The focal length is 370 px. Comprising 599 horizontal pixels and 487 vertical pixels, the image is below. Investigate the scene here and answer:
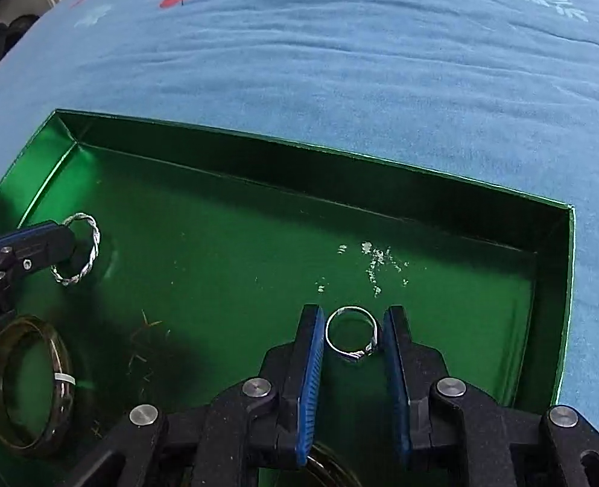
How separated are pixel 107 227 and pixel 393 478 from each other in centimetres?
17.9

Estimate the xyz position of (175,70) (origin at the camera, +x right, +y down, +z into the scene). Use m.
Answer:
(-0.100, -0.130, 0.254)

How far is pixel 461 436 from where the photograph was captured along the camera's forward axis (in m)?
0.059

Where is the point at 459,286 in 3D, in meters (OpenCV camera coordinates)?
(0.060, 0.017, 0.131)

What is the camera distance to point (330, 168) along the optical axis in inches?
5.55

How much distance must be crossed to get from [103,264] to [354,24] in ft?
0.771

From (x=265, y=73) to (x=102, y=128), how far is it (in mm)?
111

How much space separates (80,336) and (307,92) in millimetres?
184

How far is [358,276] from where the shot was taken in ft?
0.469

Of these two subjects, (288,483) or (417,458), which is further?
(288,483)

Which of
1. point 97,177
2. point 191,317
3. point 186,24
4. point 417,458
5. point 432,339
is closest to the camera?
point 417,458

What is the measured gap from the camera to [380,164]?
0.128 metres

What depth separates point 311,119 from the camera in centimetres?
19.4

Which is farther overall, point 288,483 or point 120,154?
point 120,154

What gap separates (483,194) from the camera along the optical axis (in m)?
0.117

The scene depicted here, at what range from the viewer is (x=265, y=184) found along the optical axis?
6.69 inches

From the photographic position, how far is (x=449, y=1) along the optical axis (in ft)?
0.807
